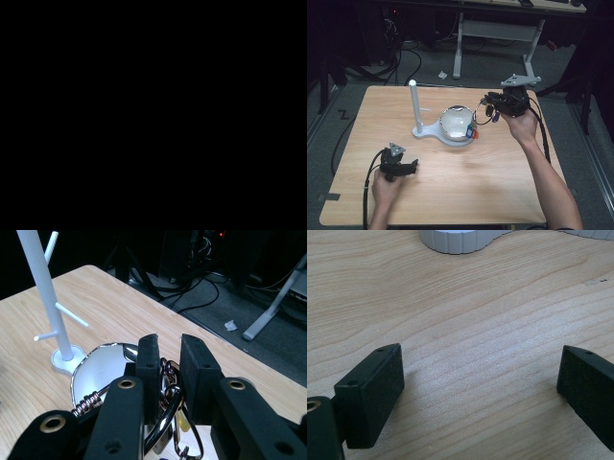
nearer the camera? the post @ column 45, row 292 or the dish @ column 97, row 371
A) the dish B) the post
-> B
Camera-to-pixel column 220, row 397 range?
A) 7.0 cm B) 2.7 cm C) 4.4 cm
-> A
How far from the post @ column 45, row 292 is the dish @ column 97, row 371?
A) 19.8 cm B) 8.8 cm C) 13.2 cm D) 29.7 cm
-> C
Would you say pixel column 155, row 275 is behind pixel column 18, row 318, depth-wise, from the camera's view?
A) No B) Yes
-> B
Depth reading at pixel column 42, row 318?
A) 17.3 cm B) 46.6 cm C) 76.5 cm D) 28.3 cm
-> B
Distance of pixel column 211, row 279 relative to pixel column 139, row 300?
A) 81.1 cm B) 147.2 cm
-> B
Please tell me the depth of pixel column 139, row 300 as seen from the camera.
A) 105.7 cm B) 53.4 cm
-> B
